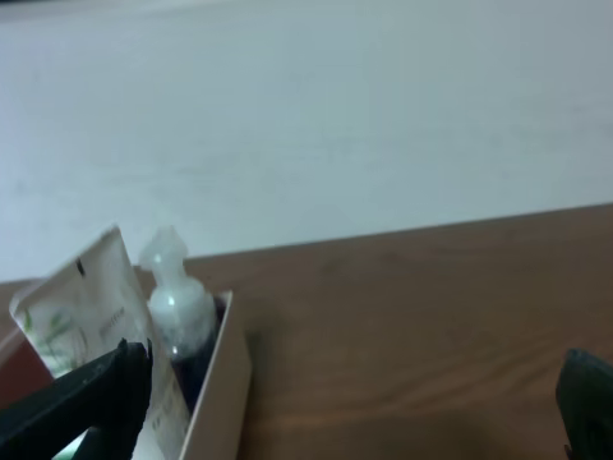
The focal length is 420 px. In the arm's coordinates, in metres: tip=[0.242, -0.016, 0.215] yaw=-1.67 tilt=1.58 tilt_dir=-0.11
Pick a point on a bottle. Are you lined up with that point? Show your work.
Bottle: at (181, 302)
Spot straight below the gripper: below the image
Offset right in the image ≈ -0.145 m
Offset up in the image ≈ 0.191 m
Image right, in the arm's axes = (cos(yaw), sin(yaw)) = (cos(-1.67), sin(-1.67)) = (-0.099, -0.995)
Image up, in the arm's axes = (-sin(yaw), cos(yaw)) = (0.995, -0.099)
Move = offset right × image right + offset up × image up = -0.145 × (-0.099, -0.995) + 0.191 × (0.995, -0.099) = (0.204, 0.125) m
Target = tip + move = (0.242, -0.016) + (0.204, 0.125) = (0.446, 0.109) m
Distance to move = √(0.204² + 0.125²) = 0.239 m
Lined up (within 0.02 m)? 0.239 ≥ 0.02, so no
